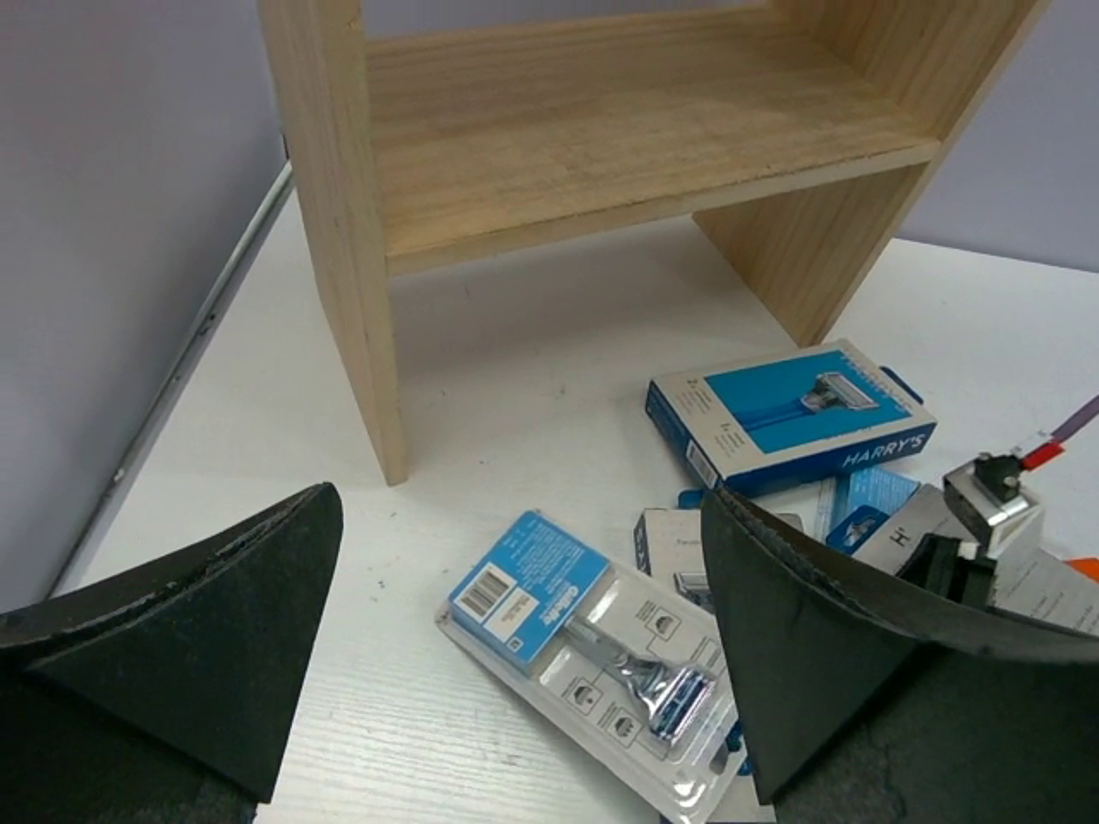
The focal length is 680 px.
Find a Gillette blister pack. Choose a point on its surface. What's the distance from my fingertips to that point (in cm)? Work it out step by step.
Where the fingertips would meet: pixel (523, 497), depth: about 14.9 cm
Gillette blister pack: pixel (601, 648), depth: about 40.2 cm
Forward = object depth - fingertip depth = 40.2 - 14.9 = 25.3 cm
Right of the fingertips: about 3.8 cm
Down from the fingertips: about 11.9 cm
Total distance = sqrt(forward^2 + right^2 + down^2) = sqrt(25.3^2 + 3.8^2 + 11.9^2) = 28.2 cm
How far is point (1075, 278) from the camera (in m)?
0.720
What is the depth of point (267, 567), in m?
0.109
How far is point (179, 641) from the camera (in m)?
0.083
